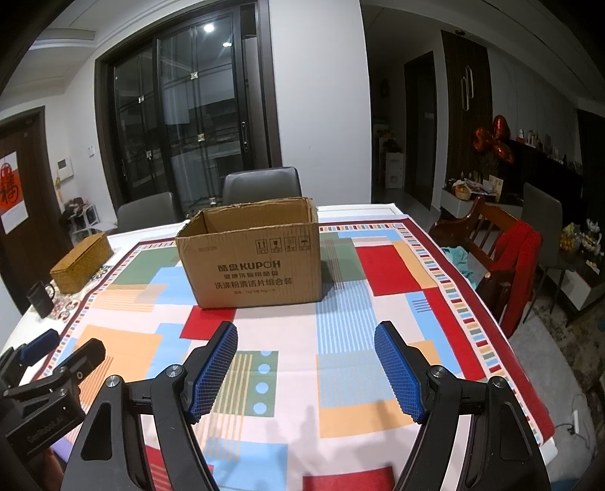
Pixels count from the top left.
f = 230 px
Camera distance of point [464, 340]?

0.296 metres

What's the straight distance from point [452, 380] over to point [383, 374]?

0.242 metres

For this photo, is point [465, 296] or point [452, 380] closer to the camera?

point [452, 380]

